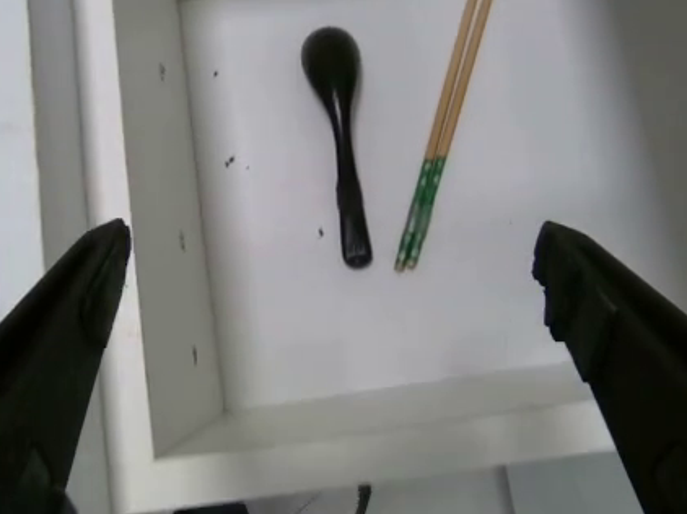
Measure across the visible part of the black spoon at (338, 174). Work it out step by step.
Actual size ~ 15.7 cm
Edge pixels: (329, 28), (344, 261)
Size in the image = sqrt((344 - 329)**2 + (261 - 28)**2) = 233 px
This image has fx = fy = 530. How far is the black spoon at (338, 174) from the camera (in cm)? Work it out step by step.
Depth = focal length * actual size / size in the image = 530 * 15.7 / 233 = 35.7 cm
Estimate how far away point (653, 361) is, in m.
0.081
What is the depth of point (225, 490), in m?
0.194
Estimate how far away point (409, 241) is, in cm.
34.2
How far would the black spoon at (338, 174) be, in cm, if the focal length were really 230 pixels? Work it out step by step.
Depth = focal length * actual size / size in the image = 230 * 15.7 / 233 = 15.5 cm
